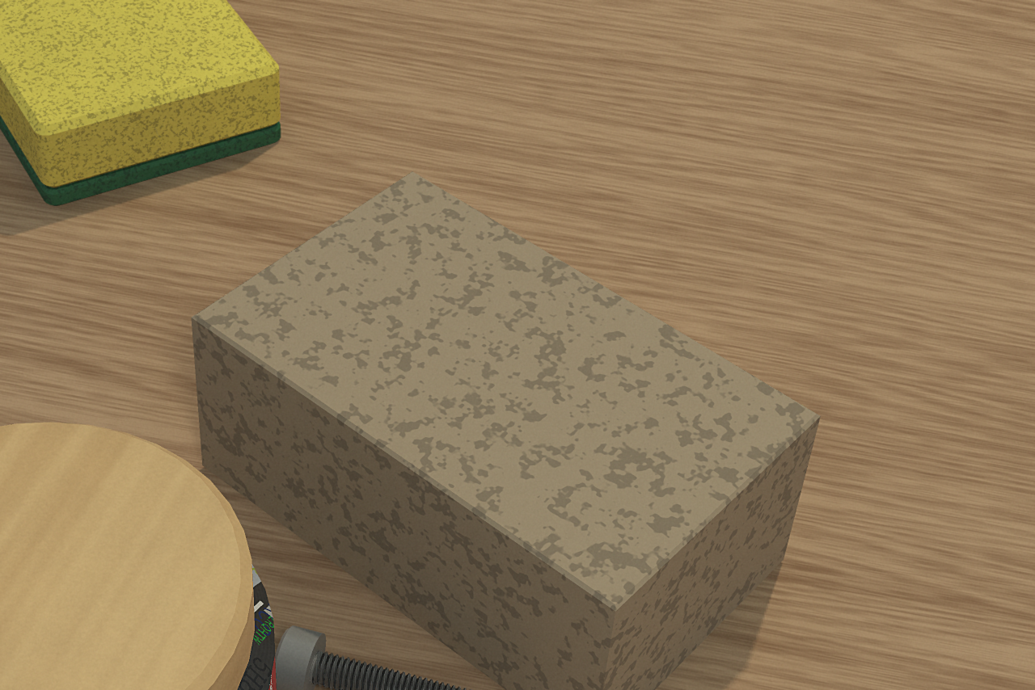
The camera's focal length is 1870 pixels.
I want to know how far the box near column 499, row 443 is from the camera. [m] Approximately 0.405 m.
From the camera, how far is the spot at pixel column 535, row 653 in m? Approximately 0.404 m.
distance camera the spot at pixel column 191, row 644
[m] Approximately 0.309 m.
